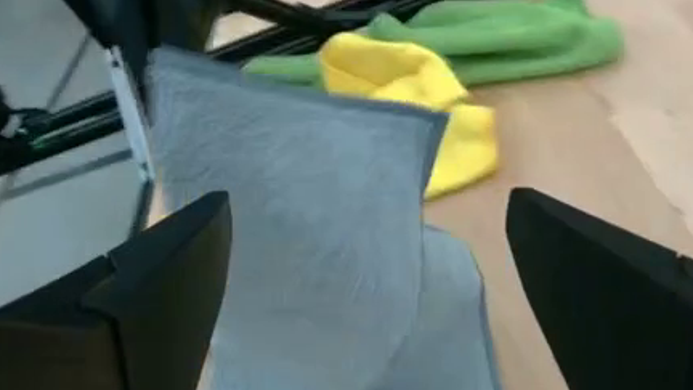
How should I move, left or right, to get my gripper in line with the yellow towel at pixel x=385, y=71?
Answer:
right
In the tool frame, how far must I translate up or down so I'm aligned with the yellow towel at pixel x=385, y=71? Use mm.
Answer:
63 down
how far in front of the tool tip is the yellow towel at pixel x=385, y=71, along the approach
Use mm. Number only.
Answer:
348
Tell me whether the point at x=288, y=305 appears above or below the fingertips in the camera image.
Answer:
below
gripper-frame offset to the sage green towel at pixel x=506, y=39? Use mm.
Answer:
152 right, 35 down and 348 forward
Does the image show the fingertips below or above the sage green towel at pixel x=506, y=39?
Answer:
below
